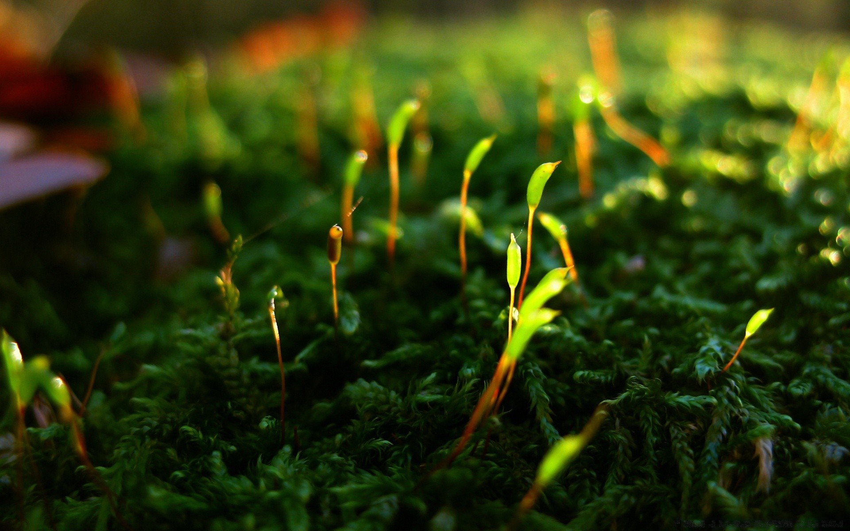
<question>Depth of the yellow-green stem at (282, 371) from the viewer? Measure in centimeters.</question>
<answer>From the viewpoint of this photo, the yellow-green stem at (282, 371) is 4.4 cm away.</answer>
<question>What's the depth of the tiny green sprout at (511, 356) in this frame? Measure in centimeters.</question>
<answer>The camera is separated from the tiny green sprout at (511, 356) by 3.7 cm.</answer>
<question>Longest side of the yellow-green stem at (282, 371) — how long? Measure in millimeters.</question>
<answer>At its longest, the yellow-green stem at (282, 371) measures roughly 10 mm.</answer>
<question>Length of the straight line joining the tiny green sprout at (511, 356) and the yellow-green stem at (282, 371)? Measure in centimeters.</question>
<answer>The tiny green sprout at (511, 356) and the yellow-green stem at (282, 371) are 1.7 cm apart.</answer>
